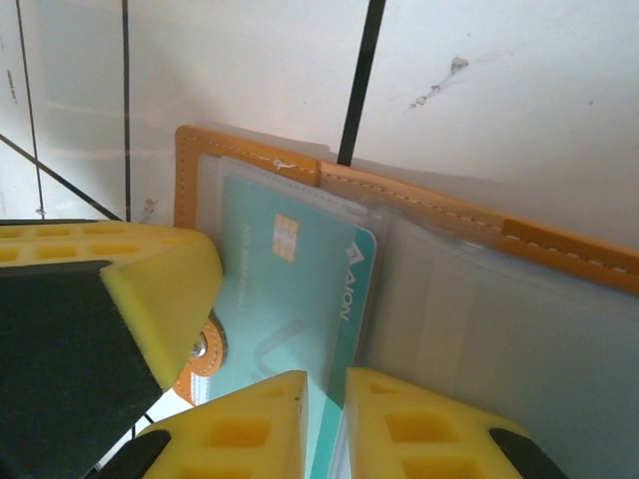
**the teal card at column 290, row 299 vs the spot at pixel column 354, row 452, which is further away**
the teal card at column 290, row 299

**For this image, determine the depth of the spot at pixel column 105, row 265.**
0.084 m

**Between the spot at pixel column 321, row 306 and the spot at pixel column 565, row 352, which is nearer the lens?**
the spot at pixel column 565, row 352

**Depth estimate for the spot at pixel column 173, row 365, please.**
0.095 m

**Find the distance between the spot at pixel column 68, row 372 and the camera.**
0.081 m

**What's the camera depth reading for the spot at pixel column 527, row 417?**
0.074 m

